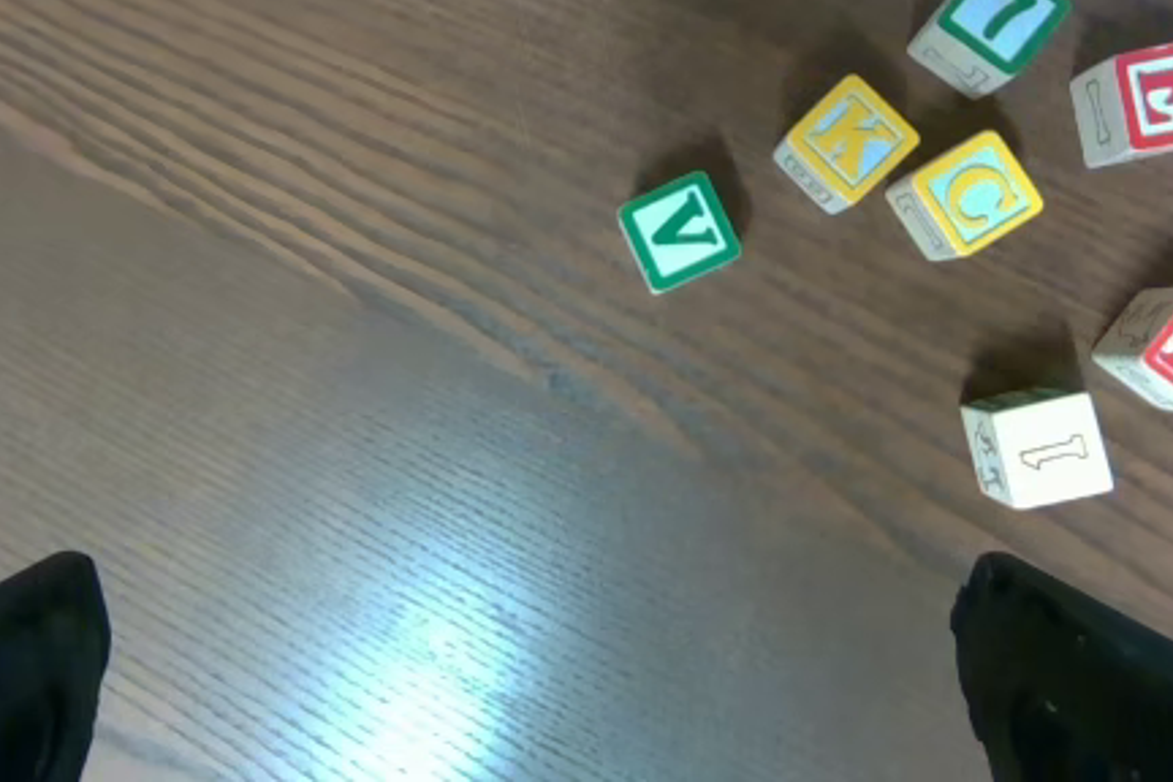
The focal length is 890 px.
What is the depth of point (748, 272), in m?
0.306
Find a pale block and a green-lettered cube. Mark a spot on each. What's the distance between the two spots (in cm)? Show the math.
Pale block: pixel (1038, 446), depth ≈ 26.4 cm
Green-lettered cube: pixel (674, 224), depth ≈ 28.0 cm
Gap in the image plane ≈ 12.7 cm
Depth gap = 28.0 - 26.4 = 1.6 cm
Straight-line distance = √(gap in the image plane² + depth gap²) = √(12.7² + 1.6²) = 12.8 cm
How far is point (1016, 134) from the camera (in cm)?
29.7
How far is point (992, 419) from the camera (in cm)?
26.8
